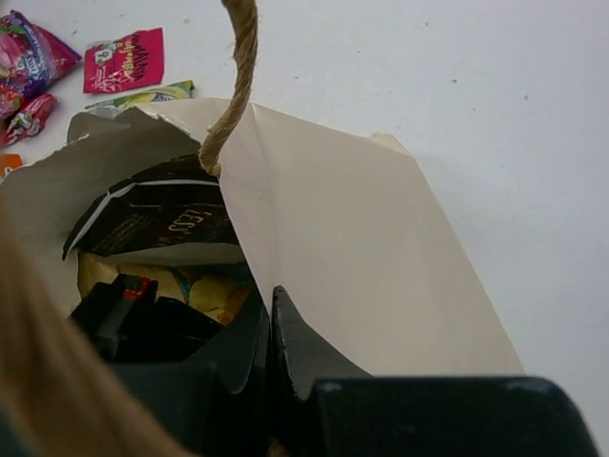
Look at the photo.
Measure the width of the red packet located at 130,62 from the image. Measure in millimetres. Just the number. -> 109
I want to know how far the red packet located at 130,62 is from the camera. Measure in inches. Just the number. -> 21.8
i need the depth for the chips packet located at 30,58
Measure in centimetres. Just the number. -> 54.2
